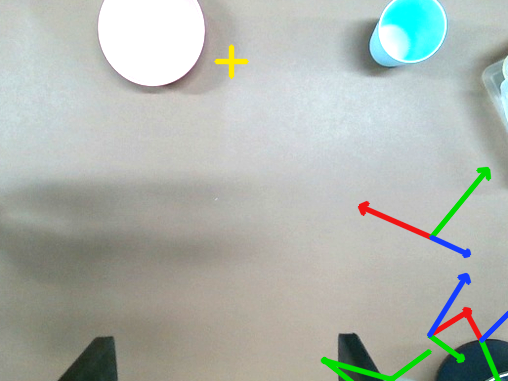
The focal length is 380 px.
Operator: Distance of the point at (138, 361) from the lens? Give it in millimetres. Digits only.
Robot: 595
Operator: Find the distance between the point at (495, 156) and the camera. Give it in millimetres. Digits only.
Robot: 525
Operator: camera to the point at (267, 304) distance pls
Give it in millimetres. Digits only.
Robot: 571
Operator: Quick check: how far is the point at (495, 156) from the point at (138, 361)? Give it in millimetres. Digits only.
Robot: 618
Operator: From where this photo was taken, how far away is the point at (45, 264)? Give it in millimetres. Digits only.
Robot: 580
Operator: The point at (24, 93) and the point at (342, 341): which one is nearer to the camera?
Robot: point at (342, 341)
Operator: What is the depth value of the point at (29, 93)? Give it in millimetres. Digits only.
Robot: 544
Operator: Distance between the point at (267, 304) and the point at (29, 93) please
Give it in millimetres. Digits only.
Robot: 467
